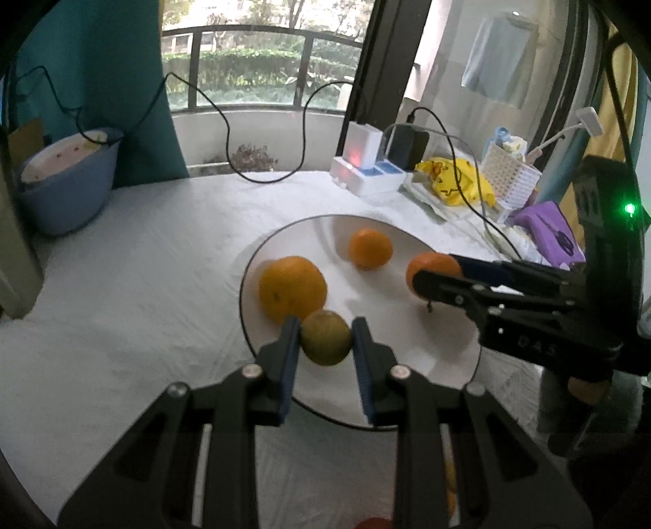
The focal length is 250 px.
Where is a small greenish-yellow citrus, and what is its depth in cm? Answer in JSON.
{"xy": [325, 337], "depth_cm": 10.6}
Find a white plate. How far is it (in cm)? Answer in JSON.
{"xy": [447, 366], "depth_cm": 14.9}
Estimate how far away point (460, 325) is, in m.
0.170
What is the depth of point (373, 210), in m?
0.295
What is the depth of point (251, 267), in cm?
15.7
